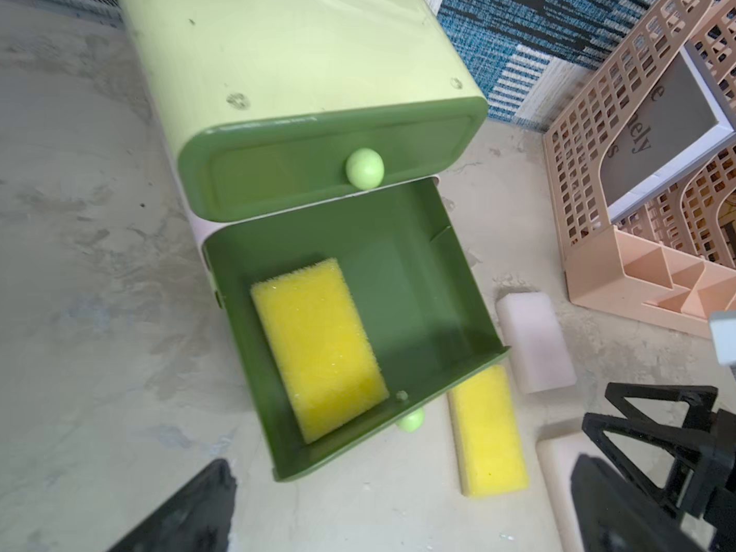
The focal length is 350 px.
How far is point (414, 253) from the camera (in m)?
0.33
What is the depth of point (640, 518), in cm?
7.3
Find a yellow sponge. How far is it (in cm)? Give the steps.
Position in the image: (316, 334)
Edge pixels: (277, 365), (365, 333)
Apparent size = sqrt((365 - 277)^2 + (365 - 333)^2) = 94 px
Real size ≈ 6.6 cm
Distance = focal length * real size / apparent size = 350 * 6.6 / 94 = 24.6 cm
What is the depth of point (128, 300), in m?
0.31
